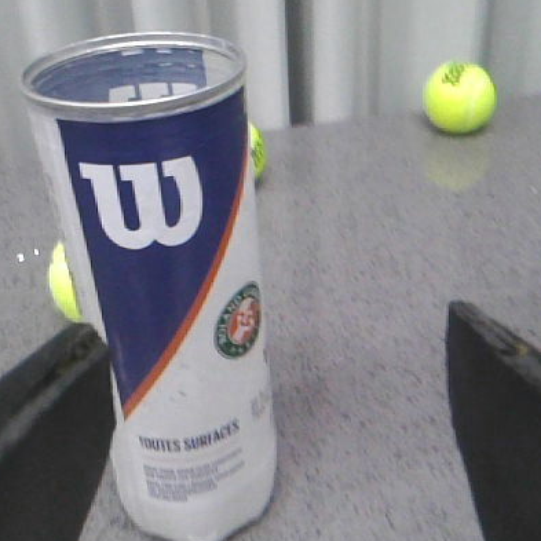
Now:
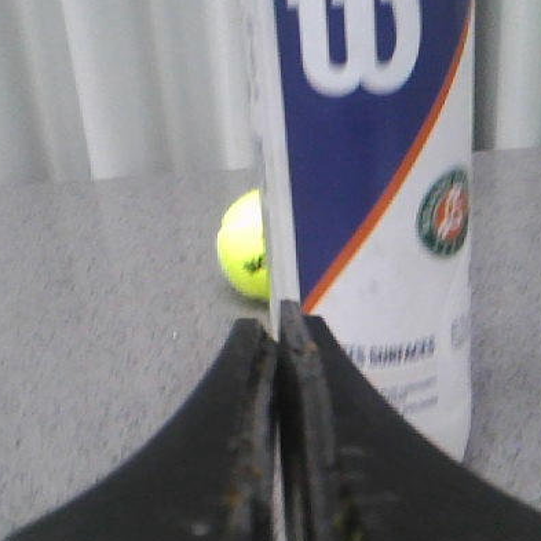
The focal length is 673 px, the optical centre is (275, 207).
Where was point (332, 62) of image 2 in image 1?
[126, 226]
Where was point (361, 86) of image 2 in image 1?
[155, 240]
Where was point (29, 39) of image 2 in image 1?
out of view
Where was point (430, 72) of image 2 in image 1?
[216, 225]
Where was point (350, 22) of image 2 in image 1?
[139, 197]
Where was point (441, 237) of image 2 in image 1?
[236, 340]
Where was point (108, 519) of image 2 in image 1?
on the gripper
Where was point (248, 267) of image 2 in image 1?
hidden
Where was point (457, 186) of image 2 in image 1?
[249, 300]
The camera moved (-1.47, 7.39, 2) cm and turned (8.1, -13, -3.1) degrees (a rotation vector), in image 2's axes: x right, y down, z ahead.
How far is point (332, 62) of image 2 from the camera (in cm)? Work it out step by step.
In image 1: (126, 226)
Lens distortion: small
With the camera's turn undone = (126, 226) rotated by (-8.1, 13, 3.1) degrees = (277, 317)
Shift in y = 317 − 62 = 255 px
Pixels from centre = 317 − 207 = 110 px
Depth = (focal length × move down − pixels from centre × move ahead) / shift = (673 × 7.39 − 110 × 2) / 255 = (4973.47 − 220) / 255 = 4753.47 / 255 = 18.6 cm
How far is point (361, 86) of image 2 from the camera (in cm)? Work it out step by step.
In image 1: (155, 240)
Lens distortion: small
With the camera's turn undone = (155, 240) rotated by (-8.1, 13, 3.1) degrees = (304, 333)
Shift in y = 333 − 86 = 247 px
Pixels from centre = 333 − 207 = 126 px
Depth = (focal length × move down − pixels from centre × move ahead) / shift = (673 × 7.39 − 126 × 2) / 247 = (4973.47 − 252) / 247 = 4721.47 / 247 = 19.1 cm
